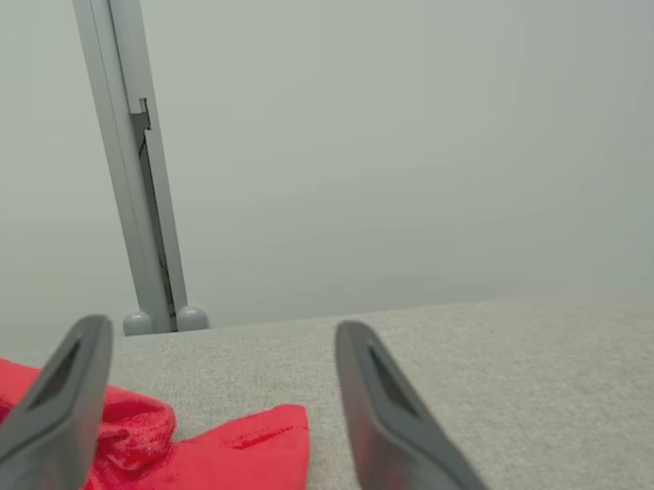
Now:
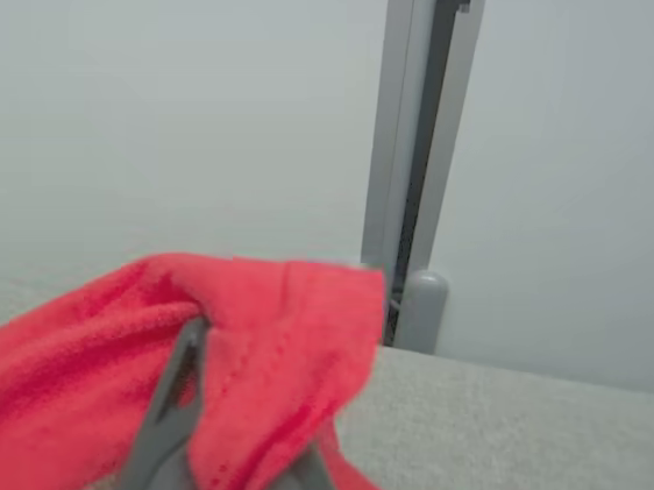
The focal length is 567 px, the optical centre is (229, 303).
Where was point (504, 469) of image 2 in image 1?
[168, 362]
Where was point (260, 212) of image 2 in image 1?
[56, 294]
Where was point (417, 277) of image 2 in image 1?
[182, 312]
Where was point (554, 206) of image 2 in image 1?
[250, 242]
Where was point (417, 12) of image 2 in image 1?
[121, 135]
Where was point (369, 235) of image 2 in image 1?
[140, 292]
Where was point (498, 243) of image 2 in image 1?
[227, 276]
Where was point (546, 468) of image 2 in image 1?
[192, 356]
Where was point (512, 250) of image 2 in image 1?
[237, 279]
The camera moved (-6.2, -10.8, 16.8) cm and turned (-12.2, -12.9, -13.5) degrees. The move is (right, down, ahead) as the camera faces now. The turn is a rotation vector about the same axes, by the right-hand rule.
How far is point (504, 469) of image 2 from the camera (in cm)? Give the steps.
Same point in image 1: (168, 362)
Lens distortion: small
Corrected for the turn = (168, 362) rotated by (12.2, 12.9, 13.5) degrees = (298, 241)
Disparity in y = 241 - 469 = -228 px
Pixels from centre = 241 - 303 = -62 px
Depth = (focal length * move down - pixels from centre * move ahead) / disparity = (567 * (-10.8) - (-62) * 16.8) / (-228) = (-6123.6 - (-1041.6)) / (-228) = -5082 / (-228) = 22.3 cm
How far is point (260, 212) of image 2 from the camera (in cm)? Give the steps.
Same point in image 1: (56, 294)
Lens distortion: small
Corrected for the turn = (56, 294) rotated by (12.2, 12.9, 13.5) degrees = (206, 149)
Disparity in y = 149 - 212 = -63 px
Pixels from centre = 149 - 303 = -154 px
Depth = (focal length * move down - pixels from centre * move ahead) / disparity = (567 * (-10.8) - (-154) * 16.8) / (-63) = (-6123.6 - (-2587.2)) / (-63) = -3536.4 / (-63) = 56.1 cm
